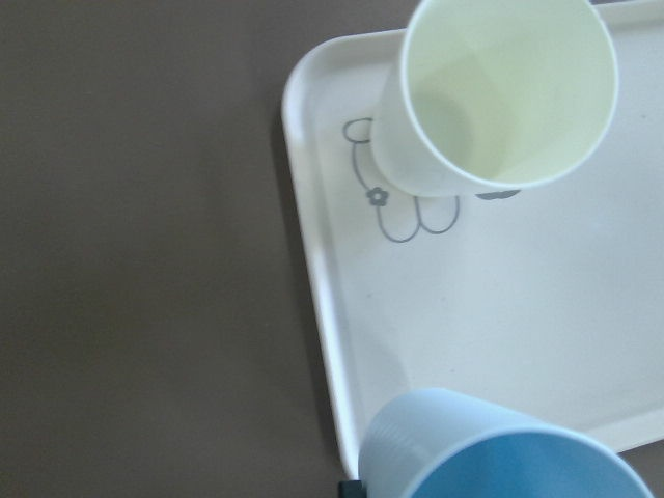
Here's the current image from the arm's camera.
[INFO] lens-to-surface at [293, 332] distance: 22 cm.
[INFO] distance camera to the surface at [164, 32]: 22 cm.
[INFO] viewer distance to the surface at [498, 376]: 23 cm.
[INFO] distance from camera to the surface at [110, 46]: 21 cm.
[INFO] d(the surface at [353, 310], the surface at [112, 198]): 12 cm.
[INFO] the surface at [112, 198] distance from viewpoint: 21 cm.
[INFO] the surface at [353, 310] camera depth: 22 cm.
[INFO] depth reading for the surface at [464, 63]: 21 cm.
